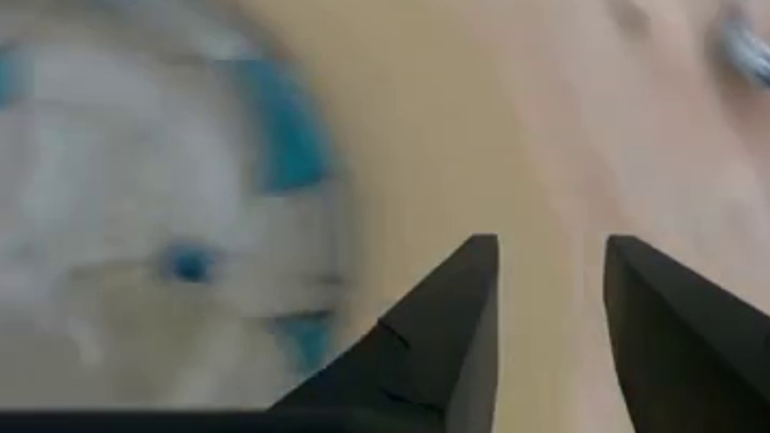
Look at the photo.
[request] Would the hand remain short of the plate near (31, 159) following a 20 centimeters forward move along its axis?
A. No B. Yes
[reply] A.
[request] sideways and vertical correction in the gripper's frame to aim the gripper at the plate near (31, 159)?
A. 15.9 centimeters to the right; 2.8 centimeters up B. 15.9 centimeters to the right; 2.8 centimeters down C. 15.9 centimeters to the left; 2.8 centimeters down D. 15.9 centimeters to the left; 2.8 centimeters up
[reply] C.
